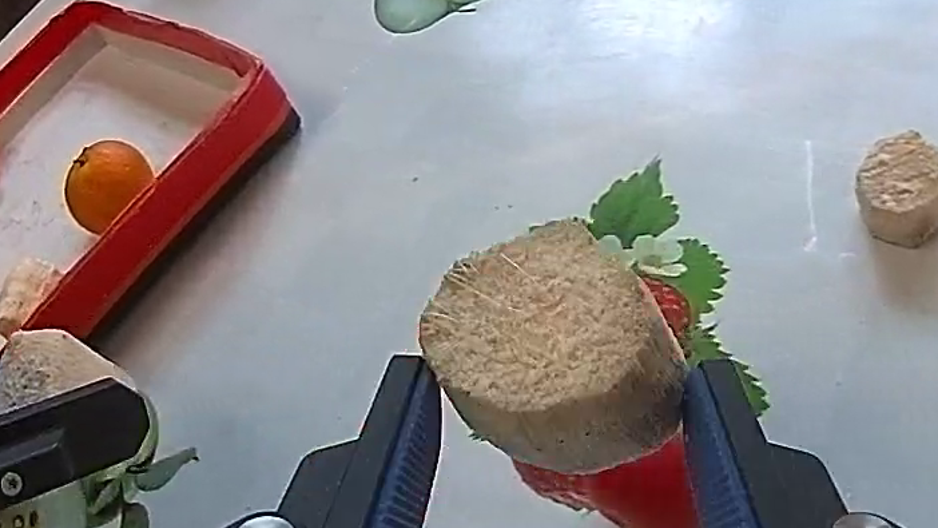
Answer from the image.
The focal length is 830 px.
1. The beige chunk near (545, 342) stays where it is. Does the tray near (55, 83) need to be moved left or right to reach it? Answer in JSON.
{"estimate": "right"}
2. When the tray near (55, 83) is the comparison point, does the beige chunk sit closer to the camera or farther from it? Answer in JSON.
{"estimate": "closer"}
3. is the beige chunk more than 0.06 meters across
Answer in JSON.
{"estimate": false}
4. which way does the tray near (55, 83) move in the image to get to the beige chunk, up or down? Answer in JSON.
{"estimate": "down"}
